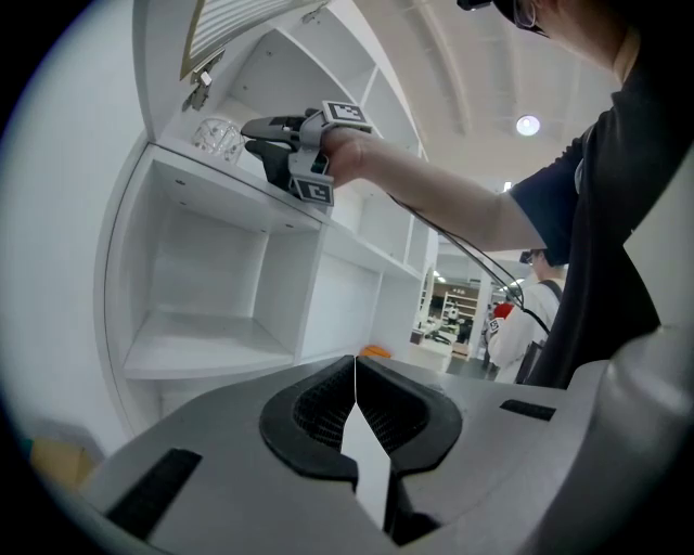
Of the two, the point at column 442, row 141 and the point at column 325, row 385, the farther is the point at column 442, row 141.
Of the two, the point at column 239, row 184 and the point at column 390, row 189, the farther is the point at column 390, row 189.
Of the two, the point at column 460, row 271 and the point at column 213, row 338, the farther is the point at column 460, row 271.
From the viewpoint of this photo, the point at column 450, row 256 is 386.3 cm away.
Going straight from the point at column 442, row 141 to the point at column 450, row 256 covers 339.5 cm.
